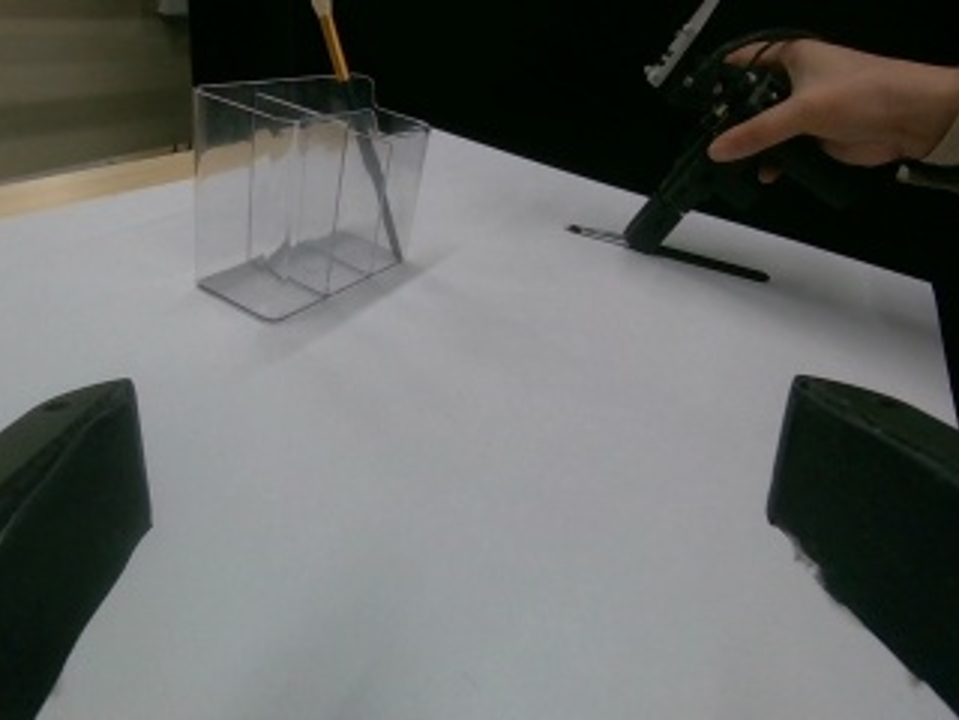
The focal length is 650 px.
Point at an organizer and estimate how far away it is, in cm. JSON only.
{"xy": [307, 157], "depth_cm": 28.7}
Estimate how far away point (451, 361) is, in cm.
32.5
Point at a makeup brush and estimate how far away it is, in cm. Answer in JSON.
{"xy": [367, 160], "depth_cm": 32.7}
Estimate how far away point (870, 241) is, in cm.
70.1
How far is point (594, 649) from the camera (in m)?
0.199
